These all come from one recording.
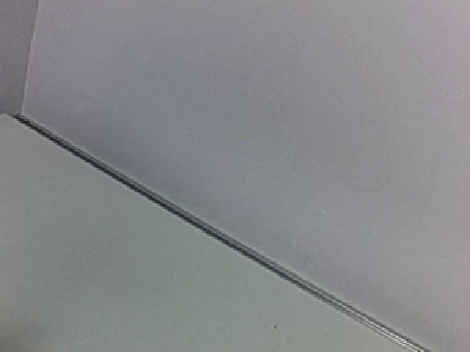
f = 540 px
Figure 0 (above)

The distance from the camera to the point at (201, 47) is 75.9 cm.
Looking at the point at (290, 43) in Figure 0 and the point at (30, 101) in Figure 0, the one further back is the point at (30, 101) in Figure 0.
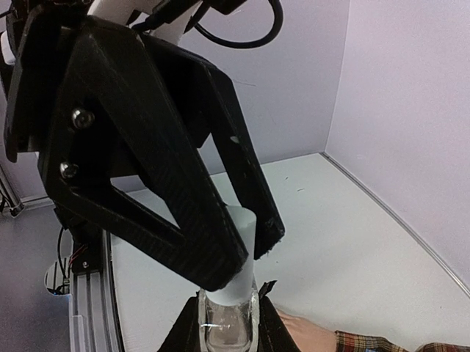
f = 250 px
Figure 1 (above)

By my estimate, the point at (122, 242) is 52.4 cm from the camera.
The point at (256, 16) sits 55.9 cm from the camera.
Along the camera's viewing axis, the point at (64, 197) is 7.6 cm out.
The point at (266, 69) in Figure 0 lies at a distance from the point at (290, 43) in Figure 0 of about 4.9 cm.
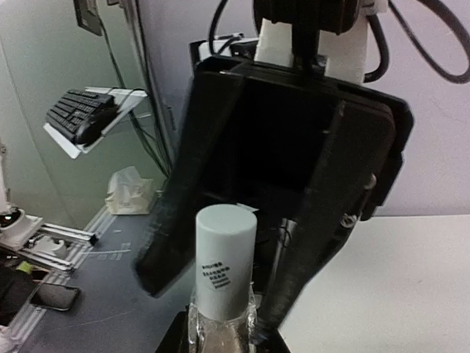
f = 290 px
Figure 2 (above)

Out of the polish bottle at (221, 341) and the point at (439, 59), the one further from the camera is the point at (439, 59).
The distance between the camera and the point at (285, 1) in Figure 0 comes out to 67.9 cm.
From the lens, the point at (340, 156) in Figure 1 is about 84.9 cm away.
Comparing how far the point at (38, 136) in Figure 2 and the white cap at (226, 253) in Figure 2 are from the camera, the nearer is the white cap at (226, 253) in Figure 2.
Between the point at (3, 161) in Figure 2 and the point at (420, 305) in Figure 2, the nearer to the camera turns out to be the point at (420, 305) in Figure 2.
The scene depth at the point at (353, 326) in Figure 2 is 44.1 cm.
